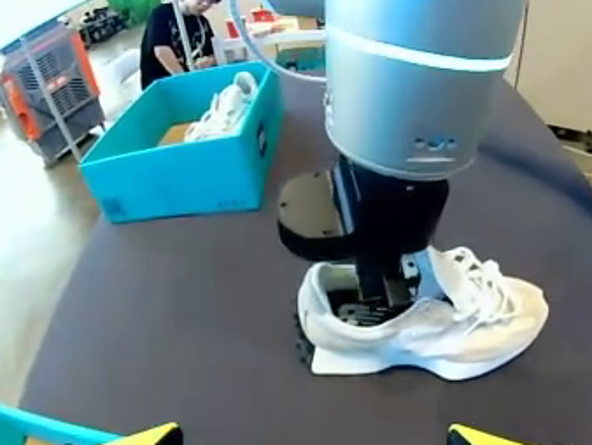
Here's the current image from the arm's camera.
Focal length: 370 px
Prompt: Depth of point (x=114, y=16) from the viewer?
Response: In this image, the depth of point (x=114, y=16) is roughly 555.0 cm.

Prompt: Depth of point (x=415, y=435) from the viewer?
Response: In this image, the depth of point (x=415, y=435) is roughly 31.4 cm.

Prompt: Depth of point (x=30, y=91) from the viewer?
Response: In this image, the depth of point (x=30, y=91) is roughly 235.1 cm.

